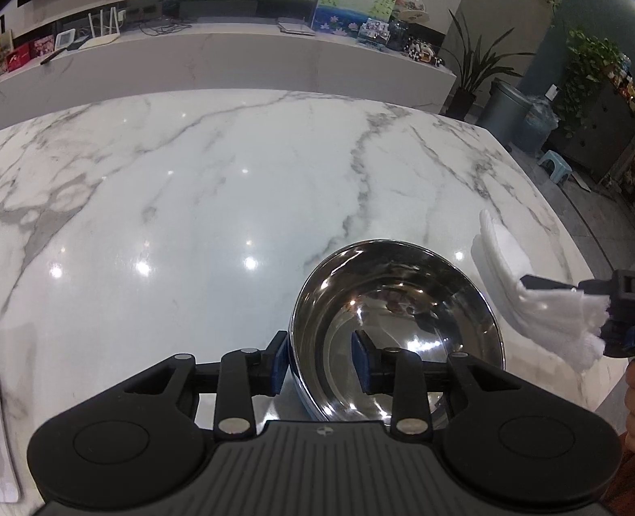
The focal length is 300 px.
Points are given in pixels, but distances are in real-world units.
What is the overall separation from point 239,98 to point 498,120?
161.0 centimetres

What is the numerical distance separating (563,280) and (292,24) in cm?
148.4

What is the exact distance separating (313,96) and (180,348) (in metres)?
0.413

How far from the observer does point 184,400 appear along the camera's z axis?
7.1cm

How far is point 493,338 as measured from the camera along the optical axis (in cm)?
16.1

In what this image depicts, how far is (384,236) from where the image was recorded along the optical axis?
28.0 centimetres

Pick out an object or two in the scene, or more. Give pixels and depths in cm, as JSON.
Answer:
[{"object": "marble tabletop", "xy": [196, 207], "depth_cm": 25.3}, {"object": "steel bowl", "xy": [395, 333], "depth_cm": 17.5}]

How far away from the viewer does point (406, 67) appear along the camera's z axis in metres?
1.203

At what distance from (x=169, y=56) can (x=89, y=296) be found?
4.096 ft

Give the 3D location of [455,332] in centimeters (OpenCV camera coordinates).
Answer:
(9.0, 4.9, 18.0)

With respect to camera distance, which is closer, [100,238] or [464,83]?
[100,238]

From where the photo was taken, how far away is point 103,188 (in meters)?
0.244

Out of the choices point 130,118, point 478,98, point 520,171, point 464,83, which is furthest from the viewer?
point 478,98

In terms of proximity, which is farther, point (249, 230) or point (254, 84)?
point (254, 84)

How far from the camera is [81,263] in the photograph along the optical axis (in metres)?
0.195

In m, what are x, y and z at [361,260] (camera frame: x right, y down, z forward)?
(0.025, 0.001, 0.170)

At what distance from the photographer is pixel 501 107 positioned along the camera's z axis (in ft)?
4.333

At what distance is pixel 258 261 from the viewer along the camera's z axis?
235mm
